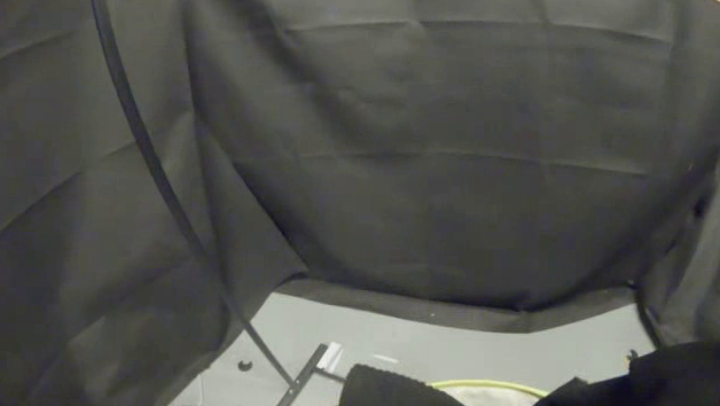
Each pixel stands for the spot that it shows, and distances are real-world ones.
distance from the point at (677, 278) to the point at (323, 80) is roughly 112.9 cm
The distance from the camera to the point at (372, 329) is 101.0 cm.
Measured from the camera, the point at (201, 153) is 96.5 cm away.
The 3D distance between the point at (201, 153) and the point at (296, 195) comes to 31.2 cm.
The camera sees the point at (323, 80) at a depth of 82.2 cm.
From the camera's viewpoint, the closer of the point at (312, 132) and the point at (265, 220) is the point at (312, 132).
The distance from the camera to the point at (296, 195) comes out to 103.5 cm.
